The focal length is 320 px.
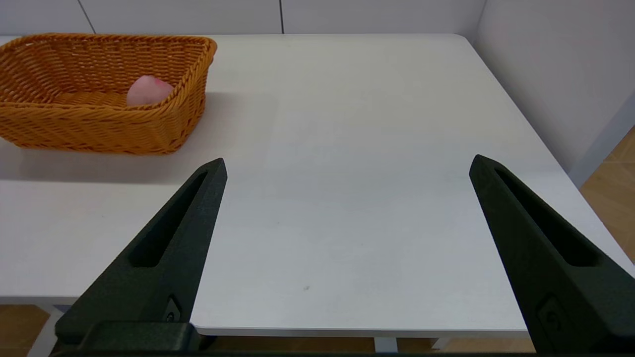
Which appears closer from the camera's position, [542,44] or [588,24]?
[588,24]

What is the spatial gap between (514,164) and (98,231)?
438 millimetres

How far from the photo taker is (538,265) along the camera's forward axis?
0.08m

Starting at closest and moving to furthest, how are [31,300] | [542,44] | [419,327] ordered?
[419,327] → [31,300] → [542,44]

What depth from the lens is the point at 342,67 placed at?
53.2 cm

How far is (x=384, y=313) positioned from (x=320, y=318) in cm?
4.8

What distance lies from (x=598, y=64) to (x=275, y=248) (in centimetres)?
38.6

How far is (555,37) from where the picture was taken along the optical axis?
1.317 feet

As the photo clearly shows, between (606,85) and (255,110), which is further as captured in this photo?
(255,110)

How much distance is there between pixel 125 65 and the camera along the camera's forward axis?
45.8 cm

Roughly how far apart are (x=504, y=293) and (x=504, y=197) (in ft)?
0.63

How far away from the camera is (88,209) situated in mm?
325

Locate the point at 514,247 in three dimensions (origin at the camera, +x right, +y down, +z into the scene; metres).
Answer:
(0.059, 0.020, 0.095)

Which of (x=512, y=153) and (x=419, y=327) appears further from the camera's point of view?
(x=512, y=153)

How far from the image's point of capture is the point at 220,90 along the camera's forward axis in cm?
48.9

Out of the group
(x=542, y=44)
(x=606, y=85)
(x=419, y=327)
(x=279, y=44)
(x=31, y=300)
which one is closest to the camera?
(x=419, y=327)

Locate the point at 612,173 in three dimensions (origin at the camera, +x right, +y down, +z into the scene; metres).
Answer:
(1.138, -0.027, 1.228)

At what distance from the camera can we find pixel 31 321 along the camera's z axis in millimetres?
874

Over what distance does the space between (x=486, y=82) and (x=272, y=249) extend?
0.42 m

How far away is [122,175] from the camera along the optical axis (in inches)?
14.17

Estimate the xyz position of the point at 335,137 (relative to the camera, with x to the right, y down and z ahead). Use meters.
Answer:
(0.022, -0.054, 0.398)

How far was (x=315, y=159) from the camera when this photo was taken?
0.37 metres

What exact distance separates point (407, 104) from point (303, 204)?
0.23 m
